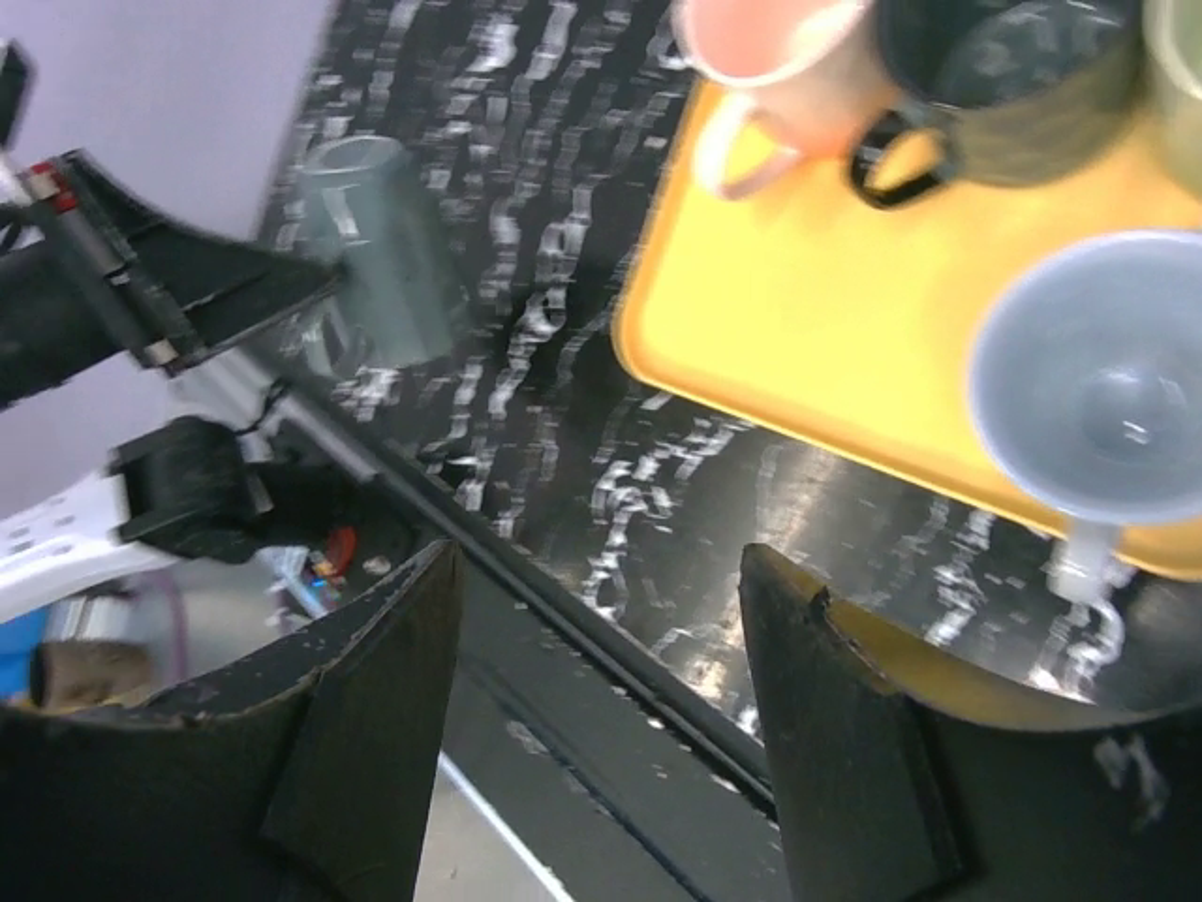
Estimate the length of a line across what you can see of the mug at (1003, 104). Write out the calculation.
True span ≈ 8.4 cm
Edges: (898, 104), (1131, 104)
Span in pixels = 1131 − 898 = 233 px
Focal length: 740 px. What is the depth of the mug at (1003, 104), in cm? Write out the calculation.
Depth = focal length × true span / span in pixels = 740 × 8.4 / 233 = 26.7 cm
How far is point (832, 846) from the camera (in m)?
0.087
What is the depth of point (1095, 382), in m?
0.278
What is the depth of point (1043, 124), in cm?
25.8
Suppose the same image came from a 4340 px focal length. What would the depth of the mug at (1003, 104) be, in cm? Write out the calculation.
Depth = focal length × true span / span in pixels = 4340 × 8.4 / 233 = 156.5 cm
